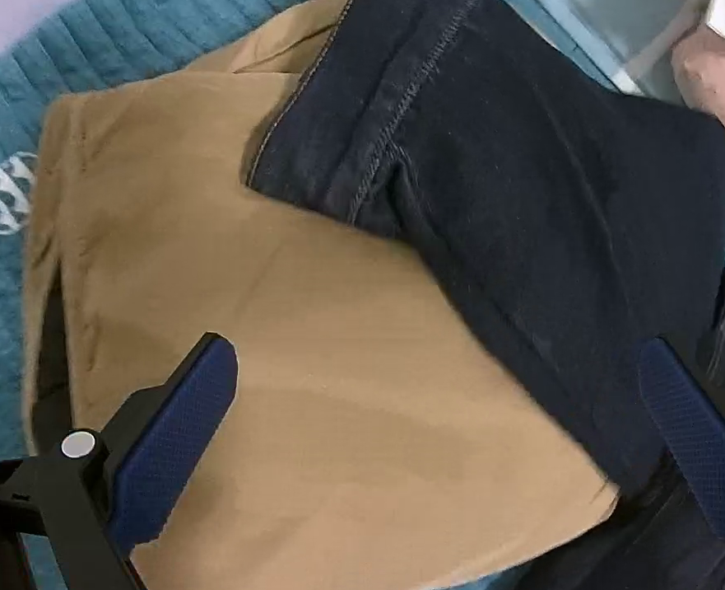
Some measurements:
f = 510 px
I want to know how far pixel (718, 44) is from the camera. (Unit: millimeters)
250
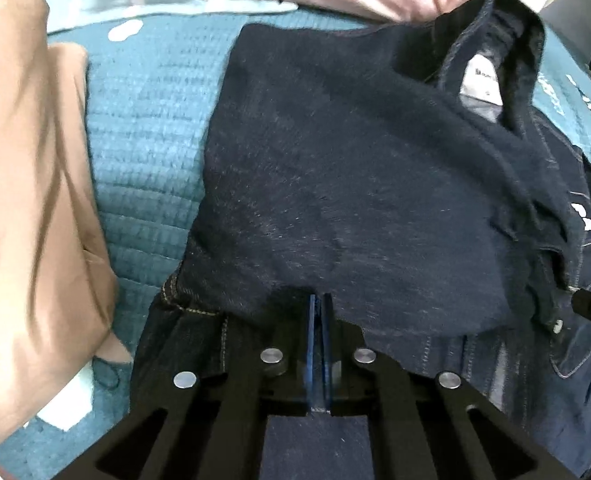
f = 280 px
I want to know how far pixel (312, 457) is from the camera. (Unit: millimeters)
118
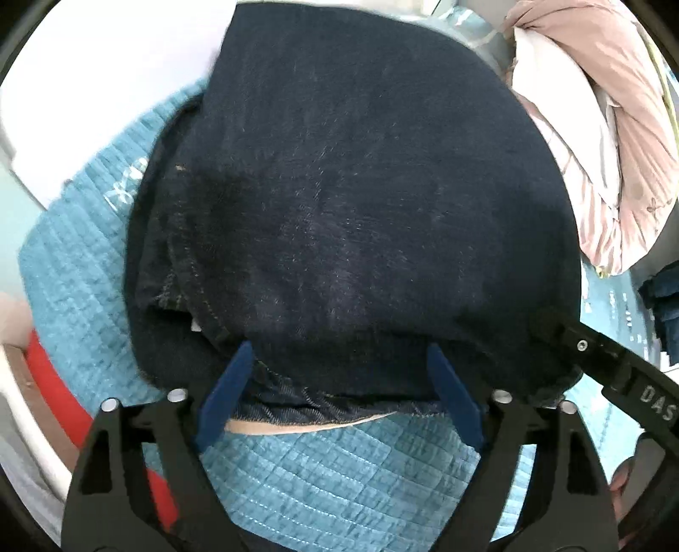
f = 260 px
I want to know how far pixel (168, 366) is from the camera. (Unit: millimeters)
111
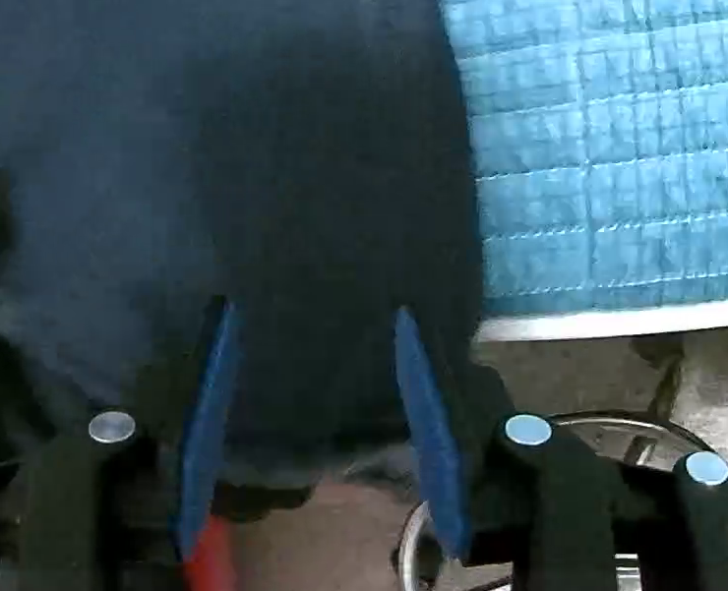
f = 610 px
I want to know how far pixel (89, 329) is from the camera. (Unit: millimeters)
211
